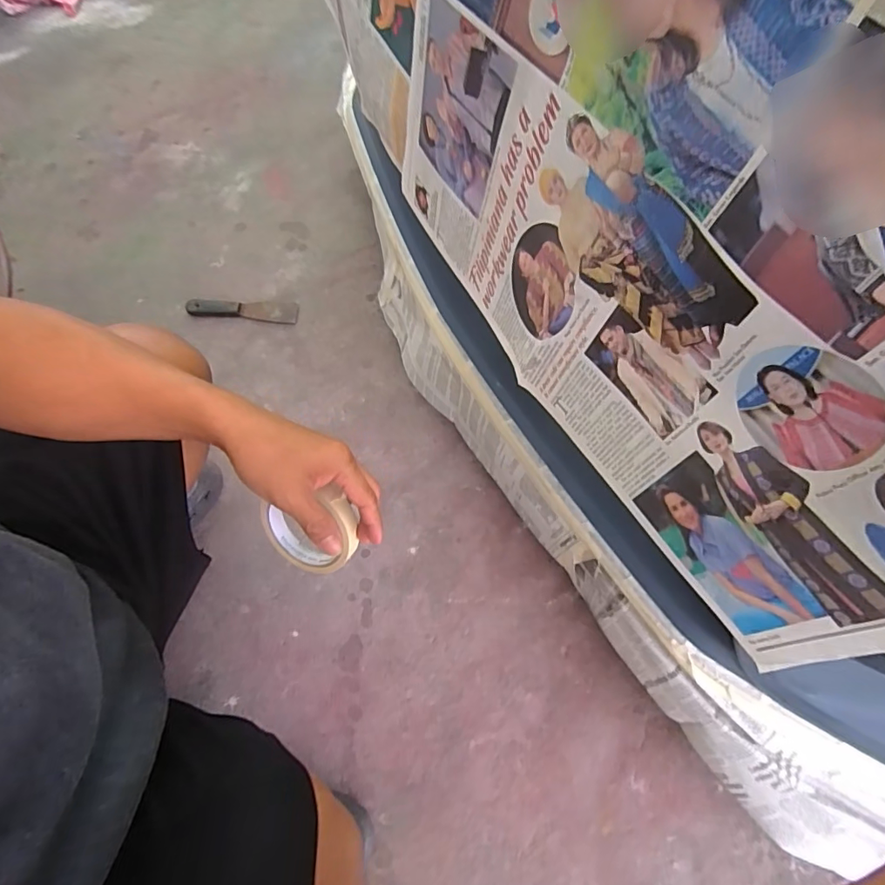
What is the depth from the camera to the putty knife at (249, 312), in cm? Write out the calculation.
Edge pixels: (185, 303), (298, 314)
True size across the line of sight: about 20.8 cm
Apparent size = sqrt((298 - 185)^2 + (314 - 303)^2) = 114 px
Focal length: about 490 px
Distance = focal length * true size / apparent size = 490 * 20.8 / 114 = 89.4 cm
